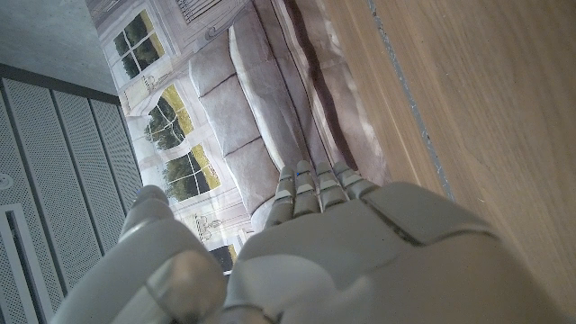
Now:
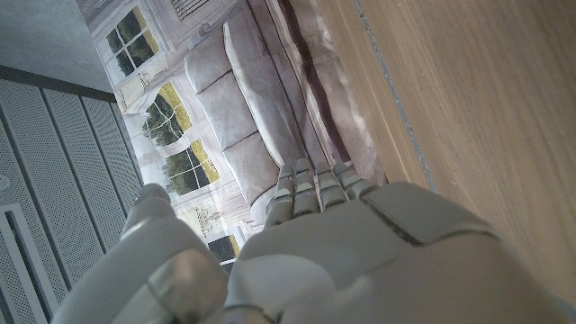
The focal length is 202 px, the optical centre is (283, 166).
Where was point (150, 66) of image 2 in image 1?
[155, 69]
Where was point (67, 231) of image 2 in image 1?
[67, 233]
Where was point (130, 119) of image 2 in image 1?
[132, 121]
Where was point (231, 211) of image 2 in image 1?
[231, 219]
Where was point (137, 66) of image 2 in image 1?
[142, 68]
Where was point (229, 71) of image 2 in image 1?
[233, 75]
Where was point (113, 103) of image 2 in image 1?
[120, 106]
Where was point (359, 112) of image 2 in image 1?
[368, 119]
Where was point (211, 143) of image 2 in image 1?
[213, 148]
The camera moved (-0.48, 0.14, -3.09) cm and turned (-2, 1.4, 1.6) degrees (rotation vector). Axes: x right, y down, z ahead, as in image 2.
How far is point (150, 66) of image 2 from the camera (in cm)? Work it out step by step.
In image 1: (155, 69)
Lens distortion: small, but non-square pixels can throw off triangulation
Estimated depth ≈ 75.9 cm
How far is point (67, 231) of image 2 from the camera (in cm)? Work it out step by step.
In image 1: (67, 233)
Lens distortion: small
Corrected for the turn = (67, 233) rotated by (2, -1.4, -1.6) degrees = (61, 233)
Parallax in x = 61 − 67 = -6 px, too small to triangulate
Estimated depth ≈ 108.0 cm
